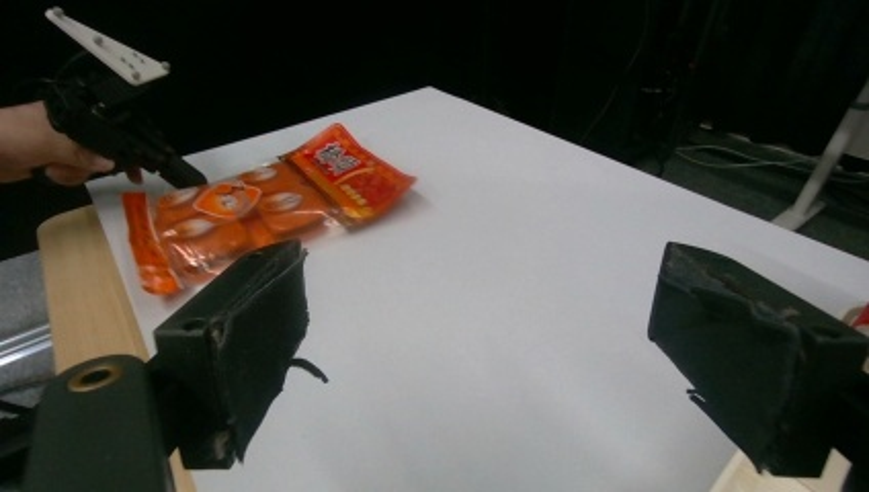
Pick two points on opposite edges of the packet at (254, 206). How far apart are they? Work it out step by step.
True size ~ 25.2 cm
Opposite edges: (131, 248), (388, 163)
Size in pixels = sqrt((388 - 131)**2 + (248 - 163)**2) = 271 px
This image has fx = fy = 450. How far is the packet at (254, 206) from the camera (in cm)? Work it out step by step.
Distance = focal length * true size / size in pixels = 450 * 25.2 / 271 = 41.8 cm
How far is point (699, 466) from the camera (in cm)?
24.2
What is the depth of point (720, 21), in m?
1.329
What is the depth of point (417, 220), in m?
0.437
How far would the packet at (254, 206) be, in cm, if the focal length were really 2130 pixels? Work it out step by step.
Distance = focal length * true size / size in pixels = 2130 * 25.2 / 271 = 198.1 cm
